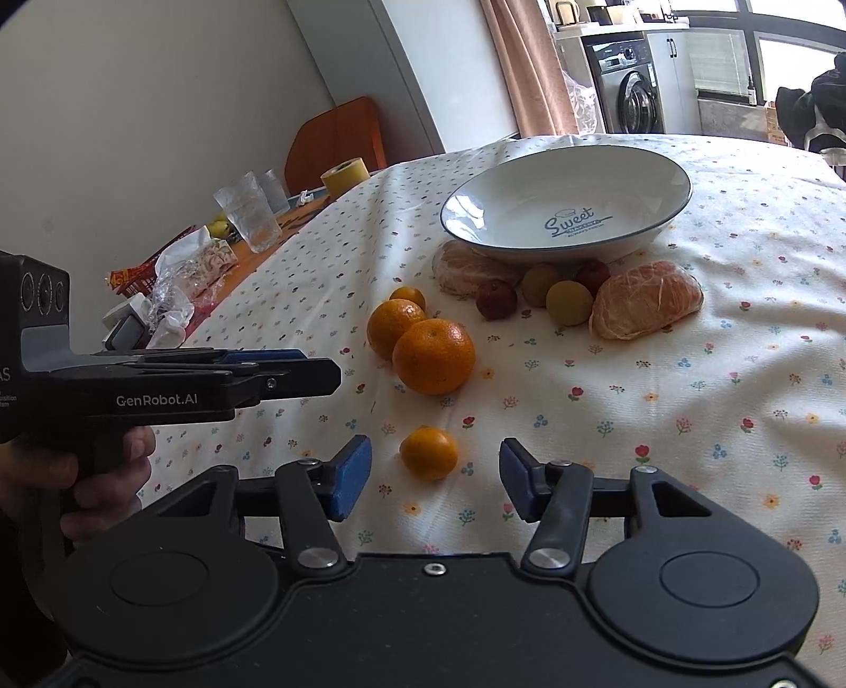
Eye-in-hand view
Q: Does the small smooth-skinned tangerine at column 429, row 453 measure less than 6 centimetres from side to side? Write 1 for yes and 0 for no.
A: 1
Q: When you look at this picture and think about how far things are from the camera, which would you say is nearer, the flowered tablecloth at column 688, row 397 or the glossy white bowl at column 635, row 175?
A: Of the flowered tablecloth at column 688, row 397 and the glossy white bowl at column 635, row 175, the shallower in depth is the flowered tablecloth.
